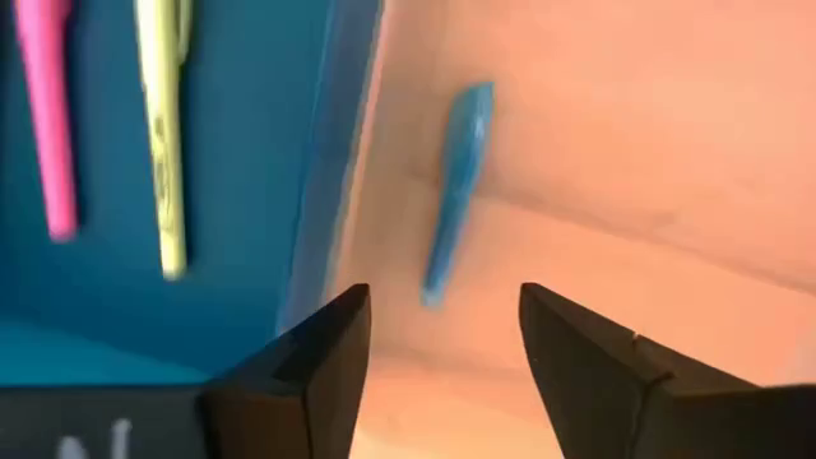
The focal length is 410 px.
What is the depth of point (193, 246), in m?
0.178
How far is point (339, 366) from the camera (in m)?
0.073
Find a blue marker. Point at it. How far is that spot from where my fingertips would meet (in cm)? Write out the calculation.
Where the fingertips would meet: at (449, 305), depth ≈ 11.0 cm
Blue marker: at (453, 191), depth ≈ 15.9 cm
Ahead = object depth − fingertip depth = 15.9 − 11.0 = 4.9 cm
Right of the fingertips ≈ 0.6 cm
Down from the fingertips ≈ -3.5 cm
Total distance = √(ahead² + right² + down²) = √(4.9² + 0.6² + (-3.5)²) = 6.1 cm
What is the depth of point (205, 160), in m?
0.166
